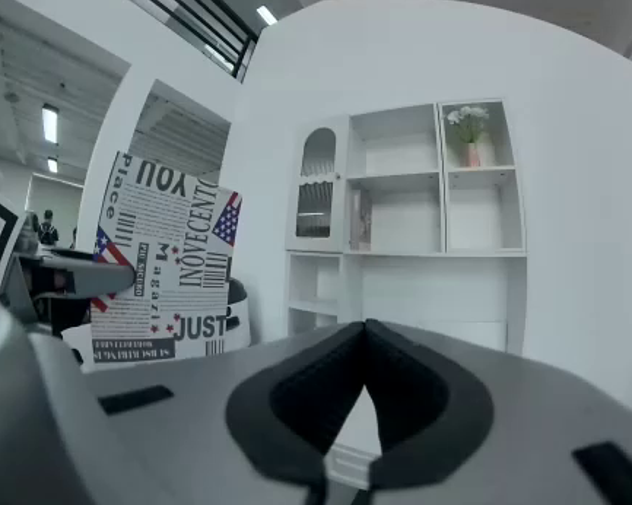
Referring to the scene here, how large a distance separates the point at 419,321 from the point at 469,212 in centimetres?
55.3

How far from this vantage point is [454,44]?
0.749m

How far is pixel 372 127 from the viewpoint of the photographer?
93.7cm

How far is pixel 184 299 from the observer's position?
0.275 metres

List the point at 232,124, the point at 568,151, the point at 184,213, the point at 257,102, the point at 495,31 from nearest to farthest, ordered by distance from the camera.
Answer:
the point at 184,213, the point at 568,151, the point at 495,31, the point at 257,102, the point at 232,124

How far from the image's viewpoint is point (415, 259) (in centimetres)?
94.2

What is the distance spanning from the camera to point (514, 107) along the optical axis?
0.630m

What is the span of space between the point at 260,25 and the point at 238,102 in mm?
1242

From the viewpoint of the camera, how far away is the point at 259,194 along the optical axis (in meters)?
1.468

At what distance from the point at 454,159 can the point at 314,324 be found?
1.083 m

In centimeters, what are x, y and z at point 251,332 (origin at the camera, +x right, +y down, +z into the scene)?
(-43.6, 53.3, 149.2)

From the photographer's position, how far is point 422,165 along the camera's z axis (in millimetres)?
916

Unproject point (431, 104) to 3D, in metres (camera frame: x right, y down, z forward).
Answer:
(0.453, -0.605, 0.688)

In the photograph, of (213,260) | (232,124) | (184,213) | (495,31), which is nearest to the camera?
(184,213)

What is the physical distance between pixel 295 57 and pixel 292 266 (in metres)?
1.637

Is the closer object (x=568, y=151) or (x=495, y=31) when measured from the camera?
(x=568, y=151)

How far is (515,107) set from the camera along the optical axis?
2.054ft

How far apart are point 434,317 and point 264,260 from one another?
40.20 inches

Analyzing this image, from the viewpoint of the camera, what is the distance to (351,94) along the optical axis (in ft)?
3.606

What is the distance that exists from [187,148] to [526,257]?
2938 mm

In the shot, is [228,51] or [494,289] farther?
[228,51]

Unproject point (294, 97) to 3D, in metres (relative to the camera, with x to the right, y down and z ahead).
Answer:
(-0.201, -1.079, 1.344)

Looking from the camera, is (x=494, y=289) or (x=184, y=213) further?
(x=494, y=289)
